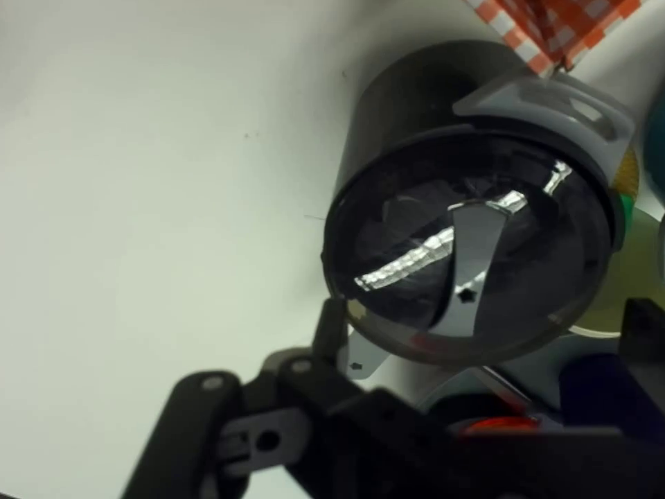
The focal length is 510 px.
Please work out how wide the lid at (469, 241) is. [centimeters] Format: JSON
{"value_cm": 10.7}
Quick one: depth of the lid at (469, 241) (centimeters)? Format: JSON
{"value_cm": 17.9}
